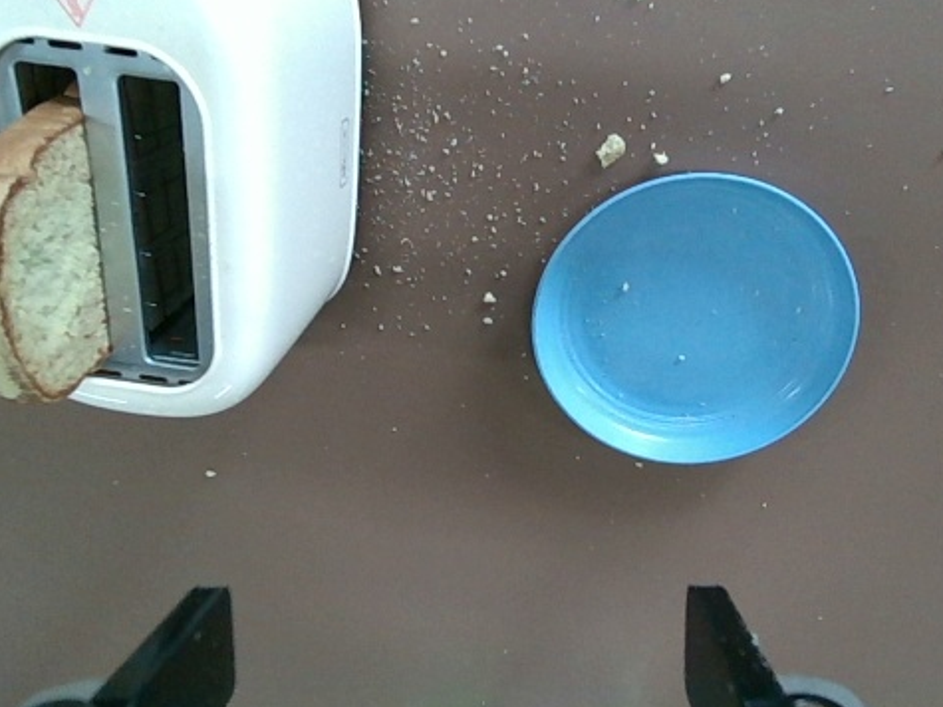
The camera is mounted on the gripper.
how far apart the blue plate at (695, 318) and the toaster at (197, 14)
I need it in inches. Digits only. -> 13.0
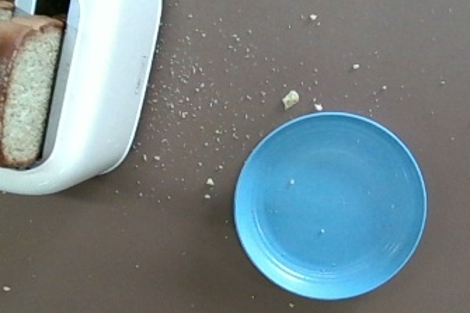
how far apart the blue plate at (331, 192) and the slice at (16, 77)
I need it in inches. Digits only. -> 13.1
